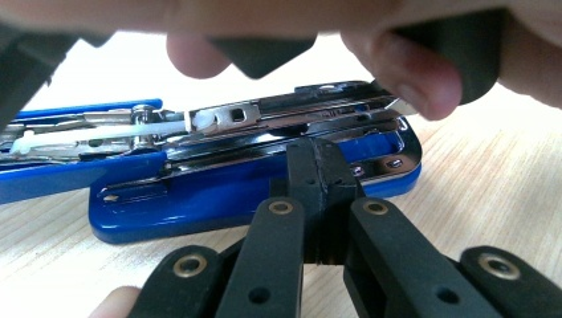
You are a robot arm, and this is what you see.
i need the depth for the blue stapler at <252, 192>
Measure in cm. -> The blue stapler at <252, 192> sits about 10.6 centimetres away.
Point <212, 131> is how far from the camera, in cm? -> 9.6 centimetres or so.
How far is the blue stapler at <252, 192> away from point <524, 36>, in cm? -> Roughly 8.8 centimetres in a straight line.
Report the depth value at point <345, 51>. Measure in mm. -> It's about 181 millimetres away.
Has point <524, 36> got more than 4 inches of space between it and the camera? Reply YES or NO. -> NO.
